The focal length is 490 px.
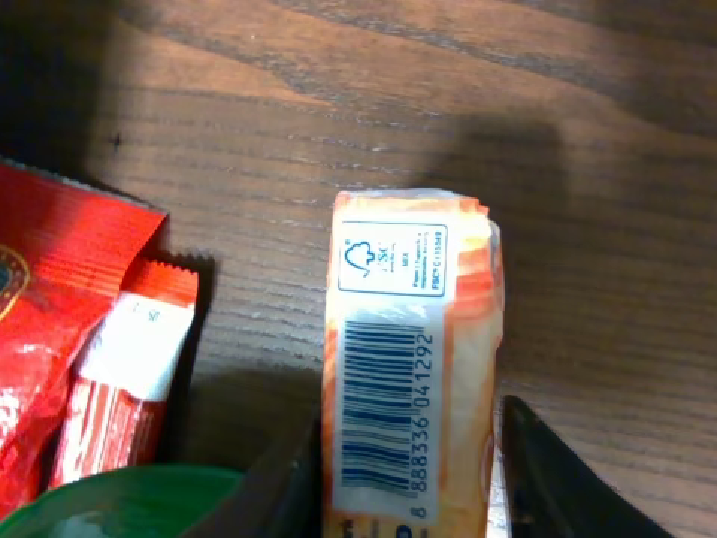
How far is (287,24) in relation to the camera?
130mm

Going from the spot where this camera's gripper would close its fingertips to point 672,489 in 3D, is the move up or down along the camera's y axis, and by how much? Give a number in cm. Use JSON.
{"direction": "down", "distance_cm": 1.9}

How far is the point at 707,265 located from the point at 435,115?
0.245 feet

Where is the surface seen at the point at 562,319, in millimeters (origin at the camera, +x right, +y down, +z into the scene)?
(50, 12, 115)

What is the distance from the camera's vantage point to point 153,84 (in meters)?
0.139

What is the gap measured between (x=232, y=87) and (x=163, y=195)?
3.5cm

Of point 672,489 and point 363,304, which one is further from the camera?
point 672,489

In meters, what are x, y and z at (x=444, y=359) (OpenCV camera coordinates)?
(0.012, 0.013, 0.069)

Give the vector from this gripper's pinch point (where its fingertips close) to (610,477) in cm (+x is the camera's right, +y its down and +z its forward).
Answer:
(5.3, 1.7, 1.8)

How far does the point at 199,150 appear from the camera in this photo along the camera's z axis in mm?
136

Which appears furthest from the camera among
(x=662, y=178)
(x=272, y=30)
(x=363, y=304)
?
(x=272, y=30)

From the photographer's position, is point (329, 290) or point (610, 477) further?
point (610, 477)

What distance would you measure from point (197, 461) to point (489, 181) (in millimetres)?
109

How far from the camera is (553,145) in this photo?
115mm

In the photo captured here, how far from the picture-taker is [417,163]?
0.122m

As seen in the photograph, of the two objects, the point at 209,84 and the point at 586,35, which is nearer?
the point at 586,35

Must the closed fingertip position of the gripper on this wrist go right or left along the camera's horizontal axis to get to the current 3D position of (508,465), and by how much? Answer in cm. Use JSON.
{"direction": "right", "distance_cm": 2.1}

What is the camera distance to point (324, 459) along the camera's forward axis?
7.6cm

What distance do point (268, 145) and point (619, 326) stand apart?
10.1 centimetres

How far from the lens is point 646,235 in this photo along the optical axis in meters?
0.110

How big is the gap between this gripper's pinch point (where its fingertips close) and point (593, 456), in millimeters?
54

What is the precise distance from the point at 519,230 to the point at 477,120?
0.030 metres

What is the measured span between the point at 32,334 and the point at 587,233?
13.6cm

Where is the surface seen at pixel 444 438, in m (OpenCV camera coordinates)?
(0.013, 0.025, 0.070)

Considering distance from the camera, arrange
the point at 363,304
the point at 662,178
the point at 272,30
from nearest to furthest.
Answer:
1. the point at 363,304
2. the point at 662,178
3. the point at 272,30

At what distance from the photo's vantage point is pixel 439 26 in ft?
0.395

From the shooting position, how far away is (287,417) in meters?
0.131
